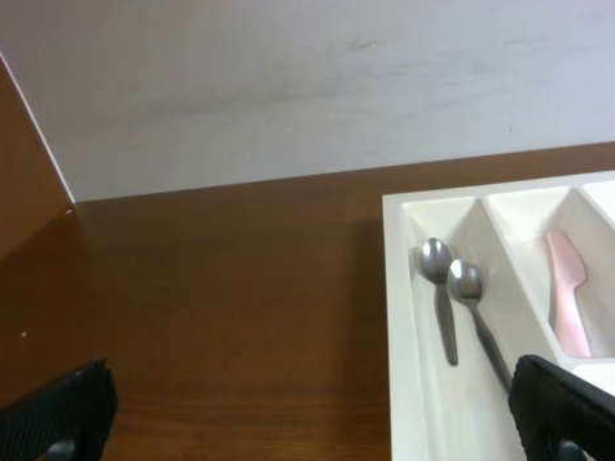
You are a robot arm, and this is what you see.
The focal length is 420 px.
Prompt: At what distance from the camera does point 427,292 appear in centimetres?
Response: 36.3 centimeters.

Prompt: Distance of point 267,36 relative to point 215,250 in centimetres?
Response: 28.7 centimeters.

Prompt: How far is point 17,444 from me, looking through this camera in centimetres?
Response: 6.6 centimeters.

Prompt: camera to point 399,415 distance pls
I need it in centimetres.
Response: 21.5 centimeters.

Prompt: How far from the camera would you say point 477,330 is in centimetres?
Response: 31.5 centimeters.

